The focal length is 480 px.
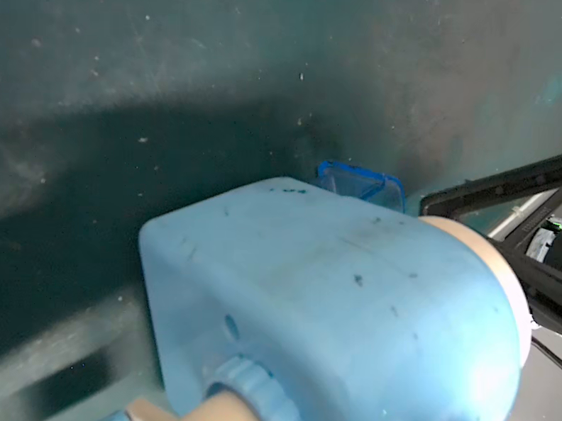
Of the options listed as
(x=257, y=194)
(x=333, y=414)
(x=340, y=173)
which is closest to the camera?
(x=333, y=414)

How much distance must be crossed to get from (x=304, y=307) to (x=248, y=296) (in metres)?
0.012

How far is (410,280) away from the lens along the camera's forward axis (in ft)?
0.322

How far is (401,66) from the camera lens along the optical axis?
6.72 inches

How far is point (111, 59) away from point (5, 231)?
1.65 inches

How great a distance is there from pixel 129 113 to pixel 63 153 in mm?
17

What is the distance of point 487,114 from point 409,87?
0.207ft

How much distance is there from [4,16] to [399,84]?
0.123 m

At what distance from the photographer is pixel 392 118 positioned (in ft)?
0.574

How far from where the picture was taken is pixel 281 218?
11.9 centimetres

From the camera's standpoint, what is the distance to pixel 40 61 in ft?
0.338

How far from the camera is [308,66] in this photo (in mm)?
145

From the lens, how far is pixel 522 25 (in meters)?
0.216

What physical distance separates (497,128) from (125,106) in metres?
0.180

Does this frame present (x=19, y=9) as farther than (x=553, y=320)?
No

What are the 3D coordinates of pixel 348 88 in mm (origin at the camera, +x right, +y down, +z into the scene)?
(23, -38, 157)

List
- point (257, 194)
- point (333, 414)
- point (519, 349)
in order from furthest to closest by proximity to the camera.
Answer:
point (257, 194)
point (519, 349)
point (333, 414)

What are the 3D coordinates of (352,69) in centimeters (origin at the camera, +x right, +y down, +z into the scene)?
(2.4, -4.4, 15.6)

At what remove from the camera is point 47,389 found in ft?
0.401

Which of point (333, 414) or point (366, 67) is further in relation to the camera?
point (366, 67)

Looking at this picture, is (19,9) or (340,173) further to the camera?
(340,173)

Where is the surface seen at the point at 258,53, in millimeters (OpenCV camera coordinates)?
(-6, -41, 134)

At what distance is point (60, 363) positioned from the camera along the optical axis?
0.122 m
